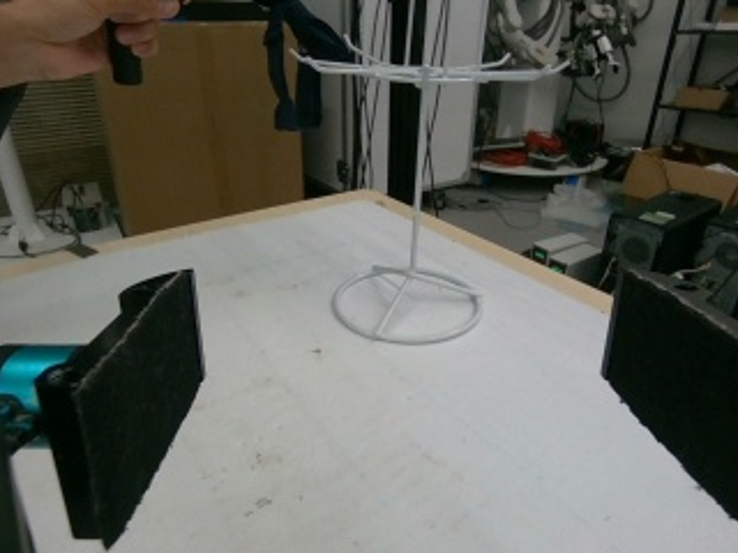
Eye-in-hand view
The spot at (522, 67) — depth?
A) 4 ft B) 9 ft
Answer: B
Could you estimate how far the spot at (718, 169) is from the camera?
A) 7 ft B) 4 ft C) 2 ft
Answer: A
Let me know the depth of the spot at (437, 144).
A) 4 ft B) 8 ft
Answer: B
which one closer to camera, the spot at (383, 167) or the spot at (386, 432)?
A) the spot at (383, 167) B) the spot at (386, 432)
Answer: B
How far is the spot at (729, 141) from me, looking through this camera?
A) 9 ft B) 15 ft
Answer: A
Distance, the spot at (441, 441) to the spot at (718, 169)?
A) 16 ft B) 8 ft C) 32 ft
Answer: B
